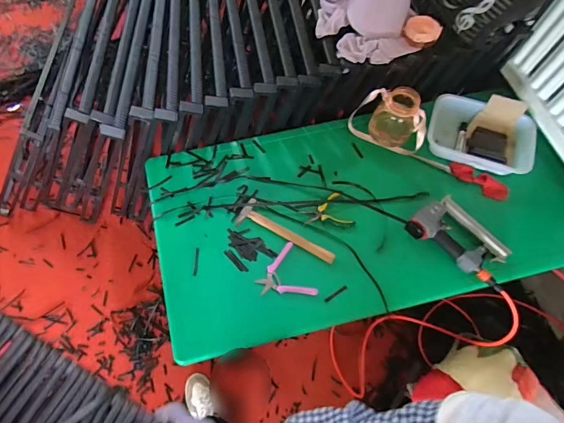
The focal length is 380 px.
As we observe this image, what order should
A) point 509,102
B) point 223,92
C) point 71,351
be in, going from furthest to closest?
point 71,351 → point 509,102 → point 223,92

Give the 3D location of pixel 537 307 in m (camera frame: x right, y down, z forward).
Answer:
(0.854, 0.324, 1.342)

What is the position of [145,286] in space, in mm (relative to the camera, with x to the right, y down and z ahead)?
(-503, 278, 1373)

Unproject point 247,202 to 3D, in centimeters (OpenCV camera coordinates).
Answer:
(-9.4, -2.5, 102.6)

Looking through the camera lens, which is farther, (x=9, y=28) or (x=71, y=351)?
(x=9, y=28)

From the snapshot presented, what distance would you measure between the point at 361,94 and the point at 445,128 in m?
0.27

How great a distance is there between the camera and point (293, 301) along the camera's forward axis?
94.6 cm

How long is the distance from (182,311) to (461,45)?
3.338 feet

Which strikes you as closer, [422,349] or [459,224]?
[459,224]

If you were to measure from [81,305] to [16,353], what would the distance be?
1.06 m

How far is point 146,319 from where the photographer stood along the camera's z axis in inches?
52.03

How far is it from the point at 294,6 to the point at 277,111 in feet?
1.03

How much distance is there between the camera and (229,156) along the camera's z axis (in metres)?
1.11

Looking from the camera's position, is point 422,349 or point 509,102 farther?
point 422,349

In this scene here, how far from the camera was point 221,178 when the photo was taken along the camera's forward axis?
3.527ft

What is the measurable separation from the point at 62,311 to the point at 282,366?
2.627ft

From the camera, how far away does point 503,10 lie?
3.250 feet

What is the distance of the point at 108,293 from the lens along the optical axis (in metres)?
1.36

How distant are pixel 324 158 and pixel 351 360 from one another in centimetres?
69.0

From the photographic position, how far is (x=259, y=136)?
1136mm

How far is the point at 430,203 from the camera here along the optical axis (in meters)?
1.00

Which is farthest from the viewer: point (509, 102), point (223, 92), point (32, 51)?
point (32, 51)

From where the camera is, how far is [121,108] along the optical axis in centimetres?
99.3
